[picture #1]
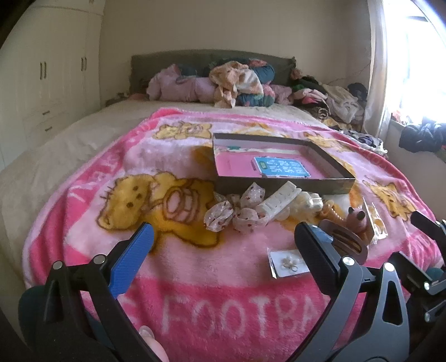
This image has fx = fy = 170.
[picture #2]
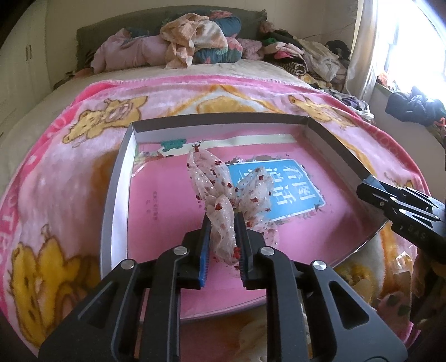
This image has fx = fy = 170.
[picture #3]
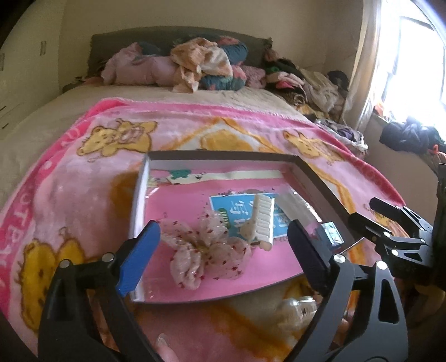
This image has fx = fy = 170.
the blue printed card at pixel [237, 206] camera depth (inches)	9.6
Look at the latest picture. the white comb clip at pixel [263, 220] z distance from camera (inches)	7.4
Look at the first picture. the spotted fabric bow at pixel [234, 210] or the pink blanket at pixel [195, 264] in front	pink blanket
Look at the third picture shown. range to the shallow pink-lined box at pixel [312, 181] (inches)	11.9
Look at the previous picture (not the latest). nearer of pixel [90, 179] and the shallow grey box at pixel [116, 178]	shallow grey box at pixel [116, 178]
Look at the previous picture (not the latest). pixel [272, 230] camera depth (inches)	5.0
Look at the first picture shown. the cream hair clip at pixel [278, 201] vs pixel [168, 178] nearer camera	cream hair clip at pixel [278, 201]
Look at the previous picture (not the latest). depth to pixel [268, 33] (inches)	48.5
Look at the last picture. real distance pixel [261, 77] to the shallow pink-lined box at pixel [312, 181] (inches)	59.9
